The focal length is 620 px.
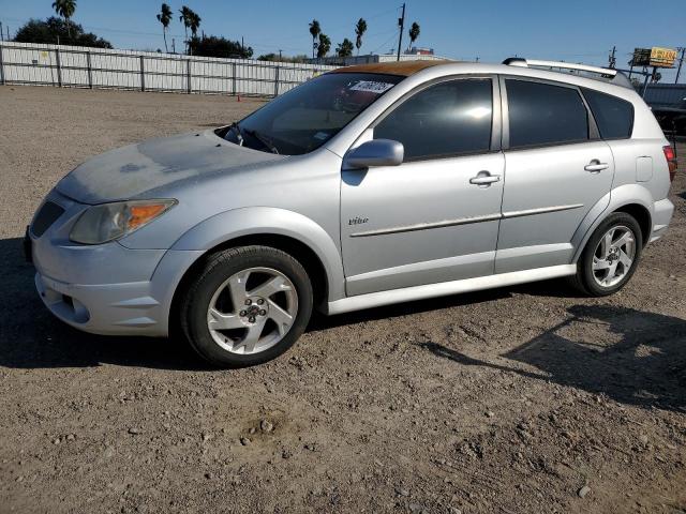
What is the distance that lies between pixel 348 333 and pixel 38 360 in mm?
1875

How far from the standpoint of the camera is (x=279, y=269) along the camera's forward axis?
11.4 ft

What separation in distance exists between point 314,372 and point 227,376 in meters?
0.49

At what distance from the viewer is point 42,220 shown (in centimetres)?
359

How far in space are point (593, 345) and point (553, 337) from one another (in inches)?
10.0

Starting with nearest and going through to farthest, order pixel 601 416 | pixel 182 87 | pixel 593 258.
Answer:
pixel 601 416 → pixel 593 258 → pixel 182 87

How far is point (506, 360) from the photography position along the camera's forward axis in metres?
3.82

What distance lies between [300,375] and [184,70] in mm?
38564

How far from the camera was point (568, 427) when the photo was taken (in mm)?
3098

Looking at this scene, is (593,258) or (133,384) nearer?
(133,384)

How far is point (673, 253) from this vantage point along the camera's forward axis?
6.43 m

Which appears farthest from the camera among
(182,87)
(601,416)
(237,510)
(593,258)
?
(182,87)

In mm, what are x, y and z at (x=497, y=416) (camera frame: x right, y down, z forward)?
(800, 822, 3182)

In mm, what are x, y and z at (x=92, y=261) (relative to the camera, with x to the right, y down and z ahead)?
(-1271, 24, 3129)

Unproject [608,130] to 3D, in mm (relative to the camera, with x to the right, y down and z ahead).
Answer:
(2035, -974, 4727)

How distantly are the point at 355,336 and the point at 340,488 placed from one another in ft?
5.07

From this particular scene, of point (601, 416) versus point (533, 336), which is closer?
point (601, 416)

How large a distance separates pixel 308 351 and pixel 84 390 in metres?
1.29

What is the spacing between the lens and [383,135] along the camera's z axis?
379cm

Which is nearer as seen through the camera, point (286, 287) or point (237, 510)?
point (237, 510)

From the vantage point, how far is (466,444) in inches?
115

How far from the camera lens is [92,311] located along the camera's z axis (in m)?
3.20

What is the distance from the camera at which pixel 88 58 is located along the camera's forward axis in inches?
1416
